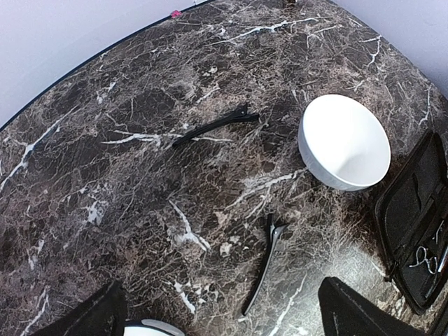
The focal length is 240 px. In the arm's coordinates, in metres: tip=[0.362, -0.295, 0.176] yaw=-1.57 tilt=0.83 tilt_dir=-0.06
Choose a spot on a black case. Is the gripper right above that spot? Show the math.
Black case: at (411, 209)
Spot straight below the gripper: (212, 279)
Gap right in the picture ~ 0.274 m
Gap up in the picture ~ 0.061 m
Picture right, in the arm's axes = (cos(yaw), sin(yaw)) = (cos(-1.57), sin(-1.57)) = (0.001, -1.000)
Picture up, in the arm's axes = (-sin(yaw), cos(yaw)) = (1.000, 0.001)
Move = gap right * picture right + gap up * picture up = 0.274 * (0.001, -1.000) + 0.061 * (1.000, 0.001) = (0.061, -0.274) m
New position = tip + move = (0.362, -0.295) + (0.061, -0.274) = (0.423, -0.569) m
Distance to move = sqrt(0.061**2 + (-0.274)**2) = 0.281 m
Lined up (within 0.02 m)? 0.281 >= 0.02, so no
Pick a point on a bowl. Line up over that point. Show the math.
Bowl: at (344, 148)
Spot straight below the gripper: (212, 279)
Gap right in the picture ~ 0.174 m
Gap up in the picture ~ 0.150 m
Picture right, in the arm's axes = (cos(yaw), sin(yaw)) = (cos(-1.57), sin(-1.57)) = (0.001, -1.000)
Picture up, in the arm's axes = (-sin(yaw), cos(yaw)) = (1.000, 0.001)
Move = gap right * picture right + gap up * picture up = 0.174 * (0.001, -1.000) + 0.150 * (1.000, 0.001) = (0.150, -0.174) m
New position = tip + move = (0.362, -0.295) + (0.150, -0.174) = (0.512, -0.469) m
Distance to move = sqrt(0.150**2 + (-0.174)**2) = 0.230 m
Already lined up (within 0.02 m)? 0.230 >= 0.02, so no
